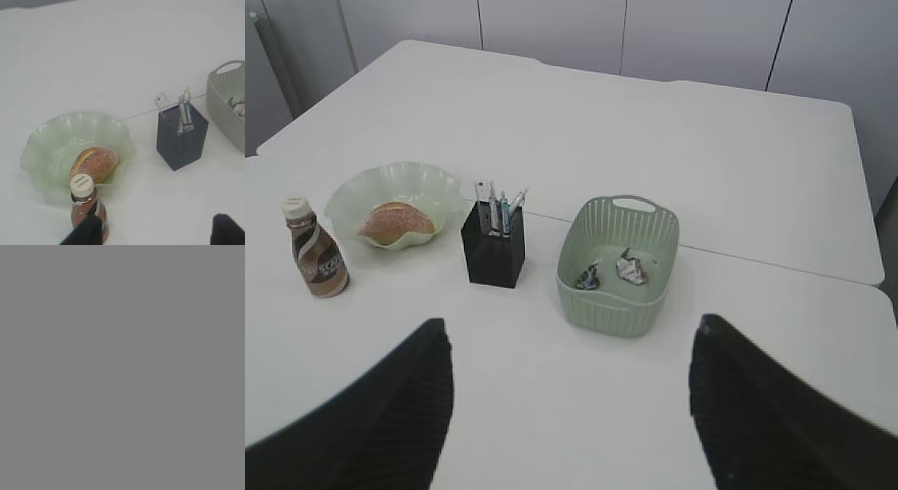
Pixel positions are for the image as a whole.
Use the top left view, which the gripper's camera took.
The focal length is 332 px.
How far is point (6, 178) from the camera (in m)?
0.670
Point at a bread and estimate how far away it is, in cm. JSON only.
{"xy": [96, 164], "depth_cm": 60.8}
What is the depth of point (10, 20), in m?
1.039
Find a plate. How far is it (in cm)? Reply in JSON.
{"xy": [45, 159], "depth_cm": 66.7}
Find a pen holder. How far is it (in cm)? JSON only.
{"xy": [183, 139], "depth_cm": 62.3}
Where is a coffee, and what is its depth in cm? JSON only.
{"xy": [89, 210], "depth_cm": 48.9}
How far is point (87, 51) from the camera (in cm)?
94.6
